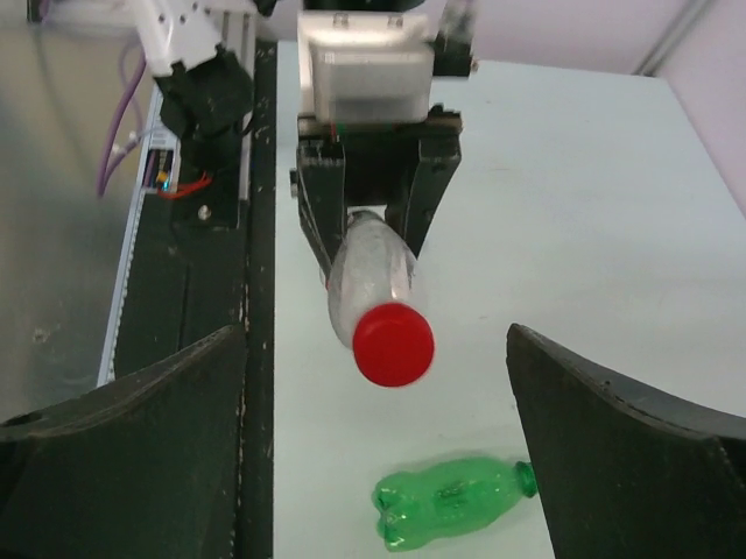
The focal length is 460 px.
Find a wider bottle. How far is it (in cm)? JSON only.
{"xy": [374, 302], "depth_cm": 19.5}
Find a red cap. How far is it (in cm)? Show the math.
Pixel: (392, 340)
Opposite edges: (380, 305), (406, 385)
Size in pixels = sqrt((406 - 380)^2 + (385 - 305)^2) = 84 px
Real size ≈ 3.4 cm
Depth = focal length * real size / size in pixels = 460 * 3.4 / 84 = 18.6 cm
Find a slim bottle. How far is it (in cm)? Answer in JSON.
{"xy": [451, 500], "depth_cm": 38.8}
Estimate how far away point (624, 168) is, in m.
0.703
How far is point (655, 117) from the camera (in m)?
0.784
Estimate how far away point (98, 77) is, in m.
0.608
